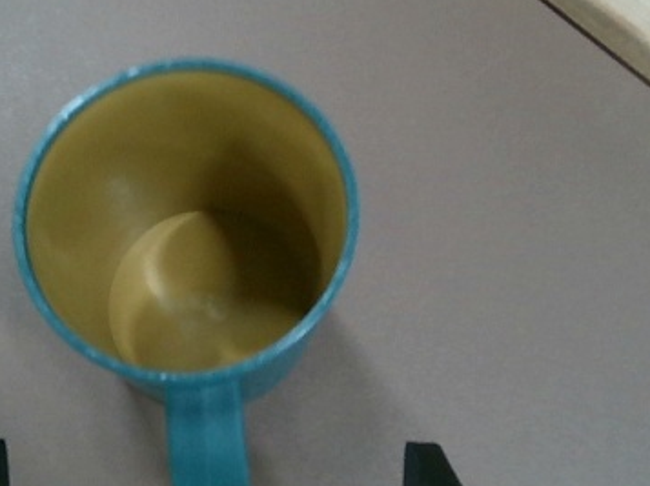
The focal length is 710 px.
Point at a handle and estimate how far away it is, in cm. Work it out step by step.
Location: (204, 412)
Endpoints: (168, 446), (244, 439)
Size in pixels = √((244 - 168)² + (446 - 439)²) = 76 px
Actual size ≈ 1.7 cm
Distance from the camera = focal length · actual size / size in pixels = 710 · 1.7 / 76 = 15.9 cm
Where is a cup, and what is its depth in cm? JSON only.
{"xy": [184, 212], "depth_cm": 26.5}
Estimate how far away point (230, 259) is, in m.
0.262
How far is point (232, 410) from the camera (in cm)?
16.0
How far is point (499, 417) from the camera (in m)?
0.242
